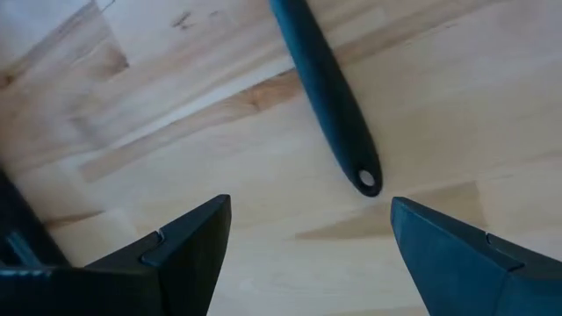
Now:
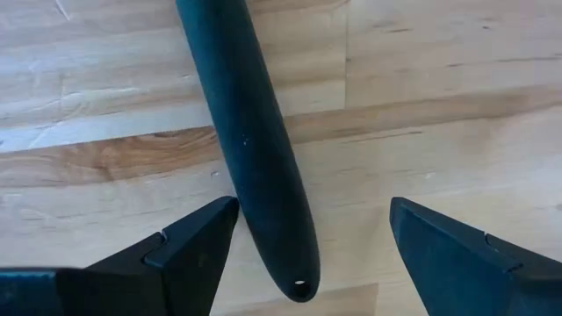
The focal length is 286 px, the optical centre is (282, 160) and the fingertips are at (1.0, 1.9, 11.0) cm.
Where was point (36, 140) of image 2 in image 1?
[222, 96]
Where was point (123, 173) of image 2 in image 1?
[265, 105]
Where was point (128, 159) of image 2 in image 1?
[267, 94]
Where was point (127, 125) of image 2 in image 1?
[265, 73]
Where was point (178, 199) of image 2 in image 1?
[295, 118]
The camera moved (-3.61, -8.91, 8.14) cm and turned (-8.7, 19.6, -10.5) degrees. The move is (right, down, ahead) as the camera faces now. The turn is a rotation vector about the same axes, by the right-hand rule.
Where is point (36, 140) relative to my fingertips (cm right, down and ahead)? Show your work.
In image 1: (222, 96)
Lens distortion: small
Without the rotation = (222, 96) rotated by (8.7, -19.6, 10.5) degrees = (121, 13)
Disparity in y = 13 - 140 = -127 px
Pixels from centre = 13 - 160 = -147 px
Depth = (focal length · move down - pixels from centre · move ahead) / disparity = (286 · (-8.91) - (-147) · 8.14) / (-127) = (-2548.26 - (-1196.58)) / (-127) = -1351.68 / (-127) = 10.6 cm
Right of the camera ≈ -9.3 cm
Down from the camera ≈ -0.8 cm
Offset = (right, down, depth) - fingertips = (-9.3, -0.8, 10.6) - (1.0, 1.9, 11.0) = (-10.3, -2.7, -0.4) cm
Would the fingertips close on that exact spot? no
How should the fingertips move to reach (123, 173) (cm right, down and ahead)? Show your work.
In image 1: (265, 105)
Lens distortion: small
Without the rotation = (265, 105) rotated by (8.7, -19.6, 10.5) degrees = (174, 39)
Disparity in y = 39 - 173 = -134 px
Pixels from centre = 39 - 160 = -121 px
Depth = (focal length · move down - pixels from centre · move ahead) / disparity = (286 · (-8.91) - (-121) · 8.14) / (-134) = (-2548.26 - (-984.94)) / (-134) = -1563.32 / (-134) = 11.7 cm
Right of the camera = (x - centre x) · depth / focal length = (123 - 282) · 11.7 / 286 = -6.5 cm
Down from the camera = (y - centre y) · depth / focal length = (173 - 160) · 11.7 / 286 = 0.5 cm
Offset = (right, down, depth) - fingertips = (-6.5, 0.5, 11.7) - (1.0, 1.9, 11.0) = (-7.5, -1.4, 0.7) cm
Would the fingertips close on that exact spot? no
